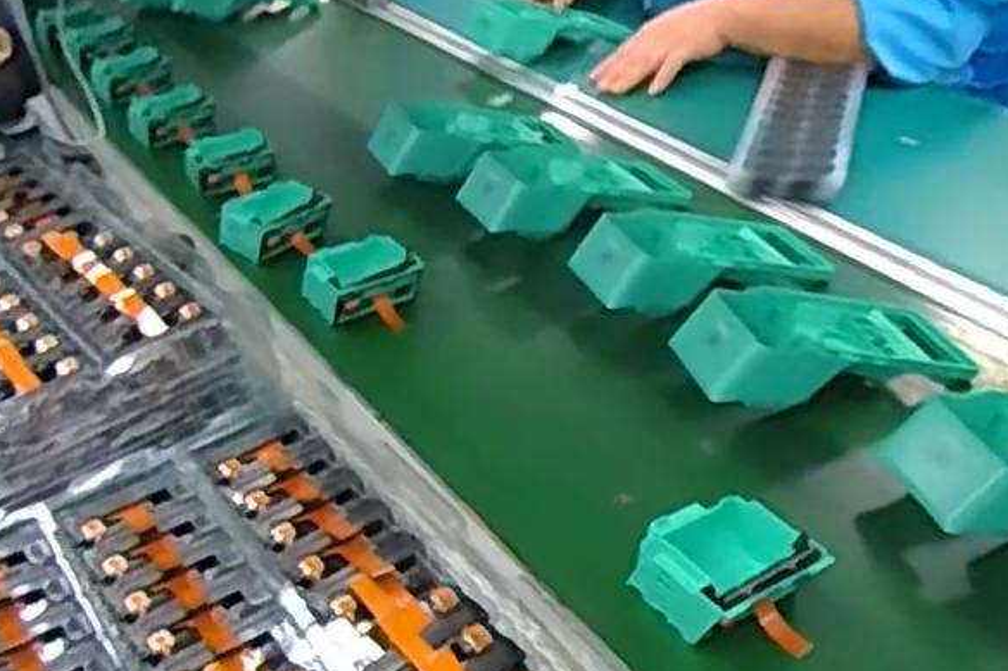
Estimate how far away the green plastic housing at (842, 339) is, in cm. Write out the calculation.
Opposite edges: (675, 356), (944, 335)
True span ≈ 17.9 cm
Span in the image = √((944 - 675)² + (356 - 335)²) = 270 px
Focal length ≈ 1090 px
Distance from the camera = focal length · true span / span in the image = 1090 · 17.9 / 270 = 72.3 cm
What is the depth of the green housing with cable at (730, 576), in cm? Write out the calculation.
Opposite edges: (633, 566), (831, 566)
True span ≈ 10.3 cm
Span in the image = 831 - 633 = 198 px
Distance from the camera = focal length · true span / span in the image = 1090 · 10.3 / 198 = 56.7 cm
